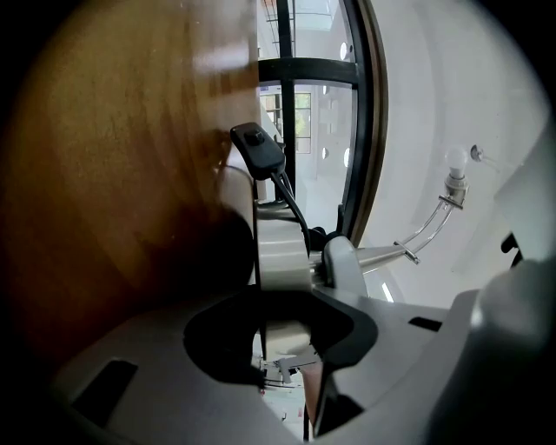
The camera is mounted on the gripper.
How do the spot at (x=369, y=115) and the spot at (x=311, y=102) compare, which is closer to the camera? The spot at (x=369, y=115).
How do the spot at (x=285, y=120) and the spot at (x=354, y=199) compare, which is closer to the camera? The spot at (x=285, y=120).
Estimate the true distance between the spot at (x=368, y=188) and the spot at (x=311, y=102). (in inches) 264.8 in.
Depth reading at the spot at (x=354, y=168) in inches? 11.5 in.
